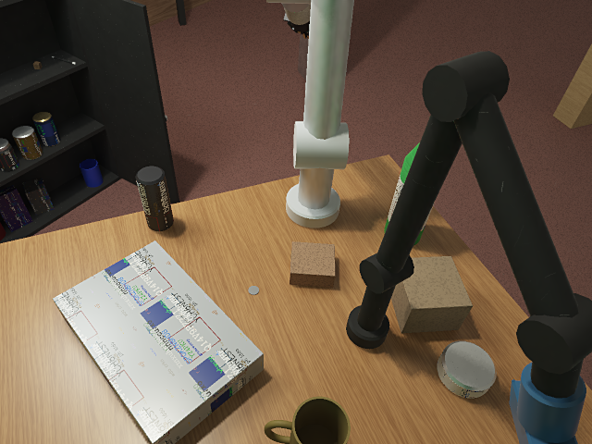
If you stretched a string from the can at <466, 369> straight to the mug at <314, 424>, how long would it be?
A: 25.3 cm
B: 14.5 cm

A

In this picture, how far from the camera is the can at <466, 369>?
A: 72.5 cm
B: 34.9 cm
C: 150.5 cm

A

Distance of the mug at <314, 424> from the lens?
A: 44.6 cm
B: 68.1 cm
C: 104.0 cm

B

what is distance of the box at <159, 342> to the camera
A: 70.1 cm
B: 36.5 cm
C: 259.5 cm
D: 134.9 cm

A

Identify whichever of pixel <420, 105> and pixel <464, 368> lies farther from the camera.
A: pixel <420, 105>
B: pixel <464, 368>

A

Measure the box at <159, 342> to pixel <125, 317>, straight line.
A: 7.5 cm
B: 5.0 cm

A

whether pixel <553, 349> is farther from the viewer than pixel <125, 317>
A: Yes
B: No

B

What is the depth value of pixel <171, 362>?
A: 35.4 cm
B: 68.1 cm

B

